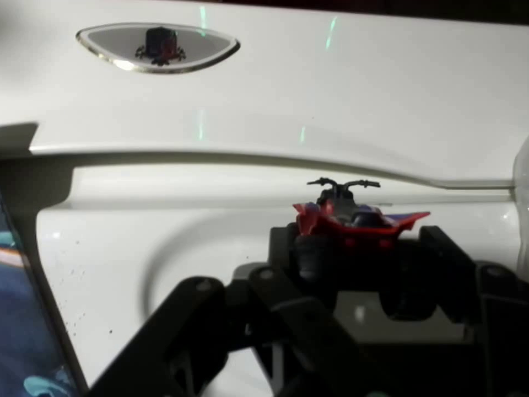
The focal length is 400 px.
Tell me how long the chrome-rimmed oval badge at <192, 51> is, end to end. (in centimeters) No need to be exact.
I'd say 9 centimeters.
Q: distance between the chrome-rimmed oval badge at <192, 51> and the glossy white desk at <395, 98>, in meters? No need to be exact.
Straight line: 0.13 meters.
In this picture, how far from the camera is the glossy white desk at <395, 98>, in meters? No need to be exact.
0.26 meters.
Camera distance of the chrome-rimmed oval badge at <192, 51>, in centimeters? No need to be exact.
25 centimeters or so.
